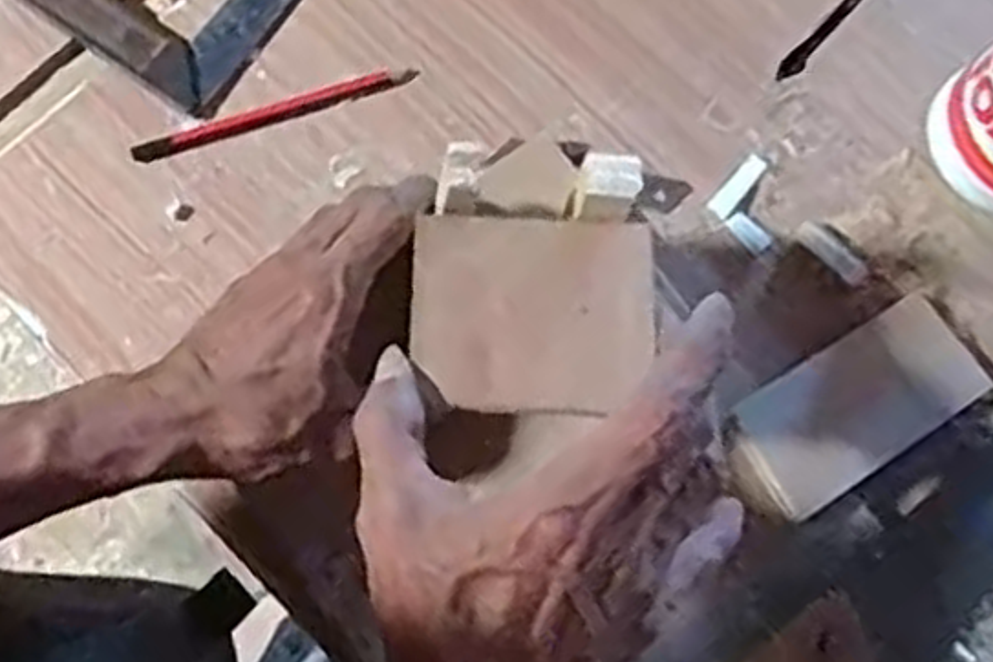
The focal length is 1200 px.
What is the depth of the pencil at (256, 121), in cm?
57.5
